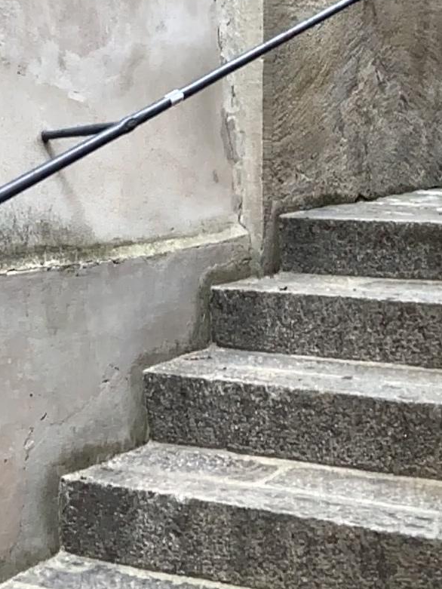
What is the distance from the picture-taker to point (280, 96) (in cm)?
328

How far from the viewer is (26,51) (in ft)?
8.45

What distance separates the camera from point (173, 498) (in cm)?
241

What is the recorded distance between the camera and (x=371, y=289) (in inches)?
114

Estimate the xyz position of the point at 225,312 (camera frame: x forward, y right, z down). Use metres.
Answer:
(3.03, 0.01, 0.04)

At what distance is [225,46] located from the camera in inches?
126

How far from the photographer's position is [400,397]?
100 inches

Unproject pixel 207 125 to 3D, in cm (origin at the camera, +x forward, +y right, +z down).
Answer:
(312, -3, -44)

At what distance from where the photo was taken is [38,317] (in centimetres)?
251

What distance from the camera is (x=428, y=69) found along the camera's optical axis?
4160 mm

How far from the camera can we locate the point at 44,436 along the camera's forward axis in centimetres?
254

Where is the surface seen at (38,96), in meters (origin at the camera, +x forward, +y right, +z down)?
(2.60, -0.40, -0.43)
